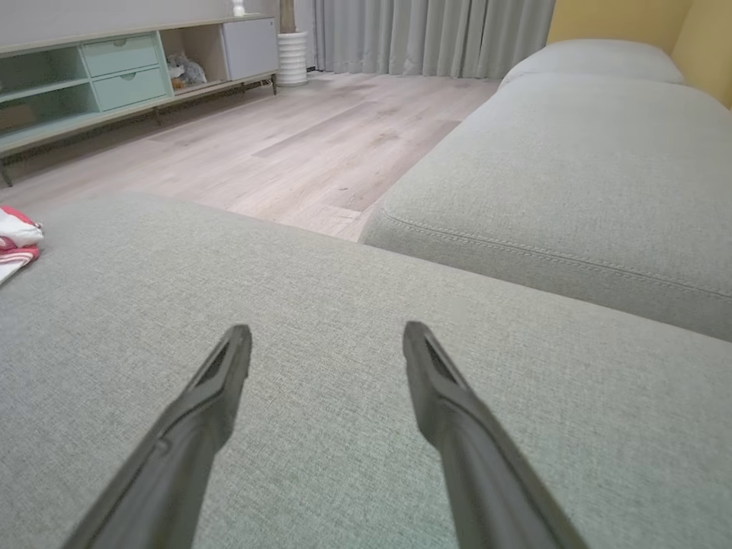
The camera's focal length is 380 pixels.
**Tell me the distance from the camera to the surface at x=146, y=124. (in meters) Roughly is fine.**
Around 2.3 meters.

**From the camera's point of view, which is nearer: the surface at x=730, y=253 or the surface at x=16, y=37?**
The surface at x=730, y=253.

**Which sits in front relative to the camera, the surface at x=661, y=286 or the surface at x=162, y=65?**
I'd say the surface at x=661, y=286.

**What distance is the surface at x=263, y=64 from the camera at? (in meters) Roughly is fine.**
Close to 2.7 meters.

